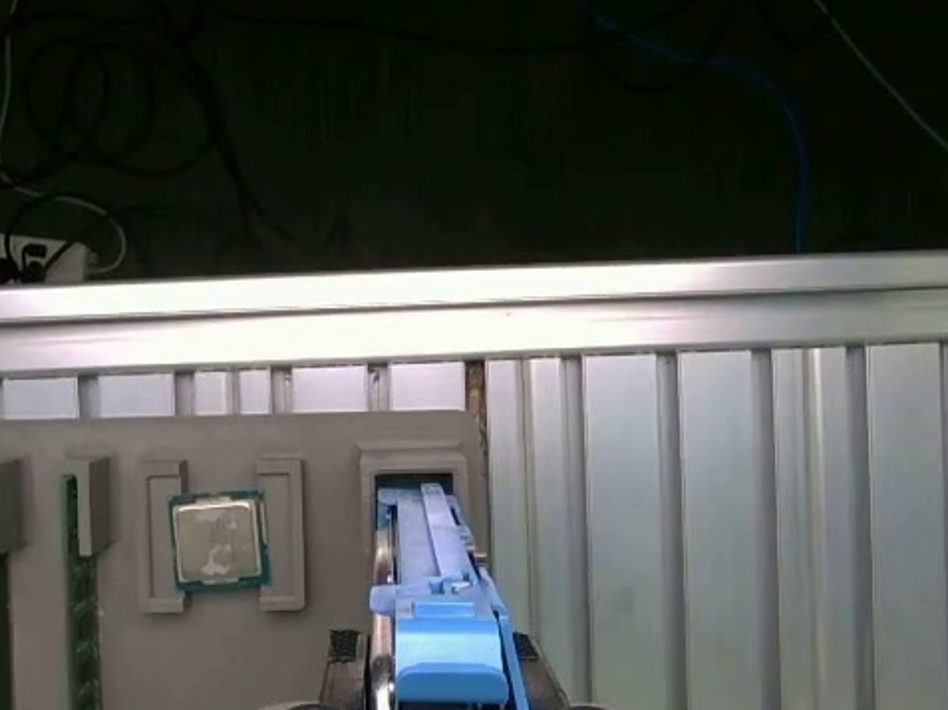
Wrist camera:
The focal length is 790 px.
- How much jaw opening does the chip require?
Options: 1.4 inches | 2.4 inches
- 1.4 inches
- Say the depth of the chip.
Options: 24.7 inches | 5.8 inches | 12.0 inches | 2.8 inches
- 12.0 inches
- Please tell me the depth of the disk as seen from the camera.
Options: 7.2 inches | 15.1 inches
- 7.2 inches
- Camera distance of the memory stick?
Options: 11.7 inches | 23.5 inches
- 11.7 inches
